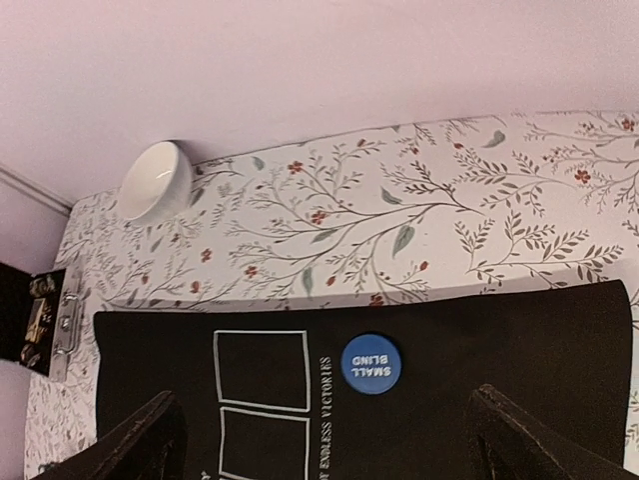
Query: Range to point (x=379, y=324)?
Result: Estimated at 25.8 centimetres.
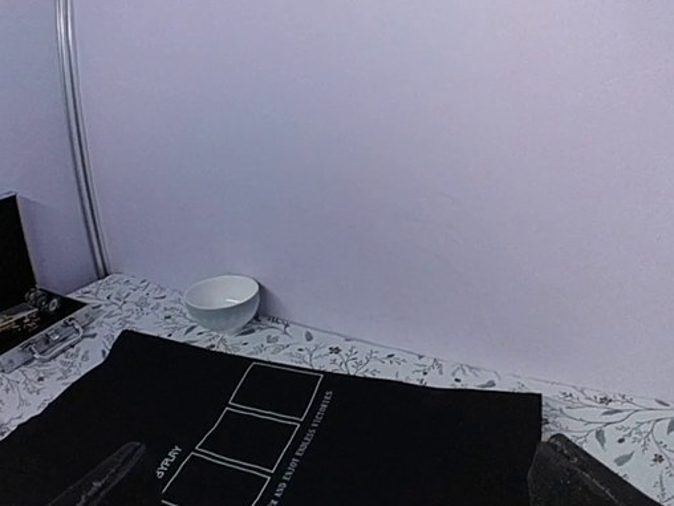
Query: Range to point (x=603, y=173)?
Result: Estimated at 40.4 centimetres.
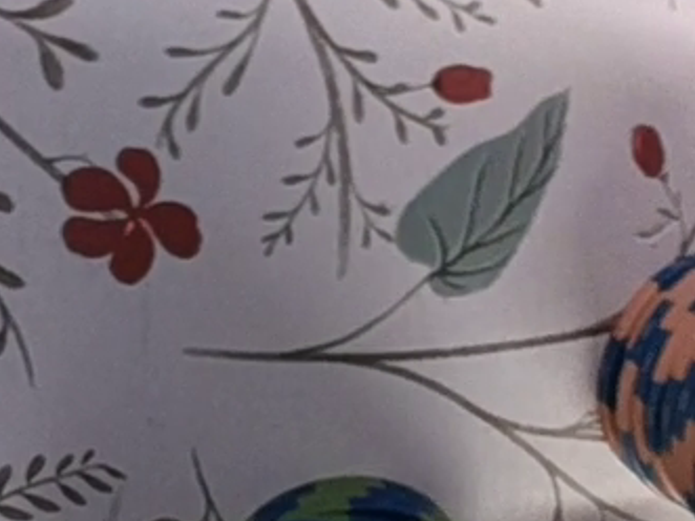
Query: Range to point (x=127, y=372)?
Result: Estimated at 9.7 centimetres.
